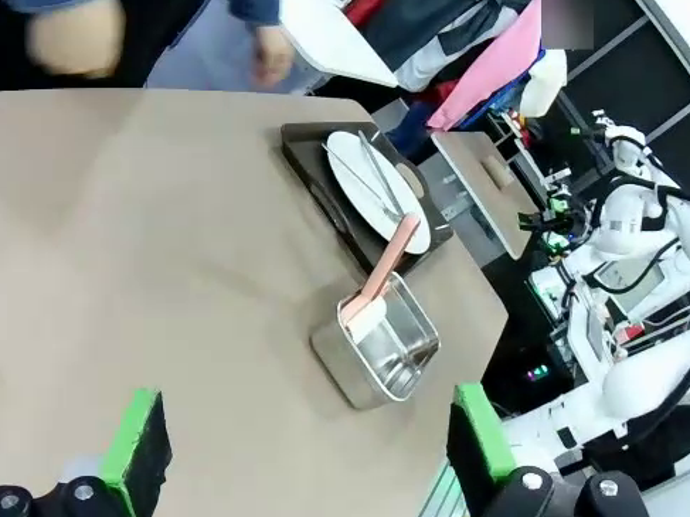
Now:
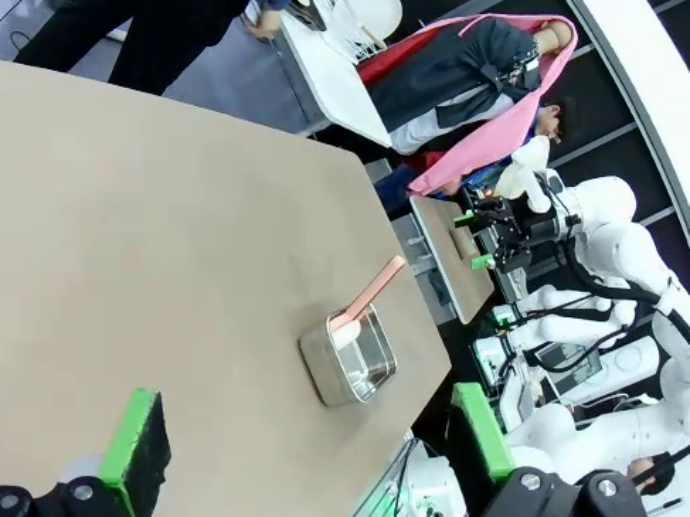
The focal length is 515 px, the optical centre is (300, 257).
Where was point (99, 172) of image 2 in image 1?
[11, 199]
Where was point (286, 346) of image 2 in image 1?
[296, 346]
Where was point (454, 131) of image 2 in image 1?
[462, 55]
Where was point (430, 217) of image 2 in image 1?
[457, 151]
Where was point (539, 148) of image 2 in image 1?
[555, 60]
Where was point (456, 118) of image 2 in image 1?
[462, 41]
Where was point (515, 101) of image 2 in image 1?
[518, 11]
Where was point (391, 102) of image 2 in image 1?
[389, 39]
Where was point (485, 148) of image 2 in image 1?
[499, 67]
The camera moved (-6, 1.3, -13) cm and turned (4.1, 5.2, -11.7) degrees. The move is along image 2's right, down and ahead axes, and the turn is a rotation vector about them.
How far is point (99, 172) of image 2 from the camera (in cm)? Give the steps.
Same point in image 1: (11, 199)
Lens distortion: too large to triangulate
Estimated depth: about 49.7 cm
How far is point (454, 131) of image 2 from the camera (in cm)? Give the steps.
Same point in image 1: (462, 55)
Lens distortion: too large to triangulate
Estimated depth: about 211.0 cm
